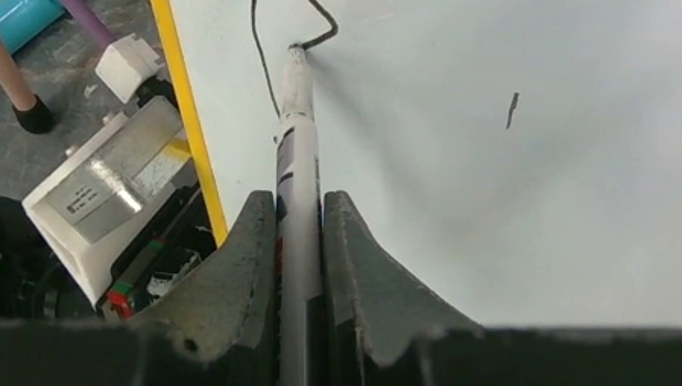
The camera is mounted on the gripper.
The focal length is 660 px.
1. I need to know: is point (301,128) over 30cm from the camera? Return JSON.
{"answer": false}
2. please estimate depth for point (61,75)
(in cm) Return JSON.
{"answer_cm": 42.7}
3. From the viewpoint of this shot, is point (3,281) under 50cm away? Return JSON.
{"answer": true}
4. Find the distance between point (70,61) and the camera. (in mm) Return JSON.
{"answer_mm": 427}
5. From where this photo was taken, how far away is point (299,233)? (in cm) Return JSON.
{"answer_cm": 12.0}
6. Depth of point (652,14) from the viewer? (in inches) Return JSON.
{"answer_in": 5.7}
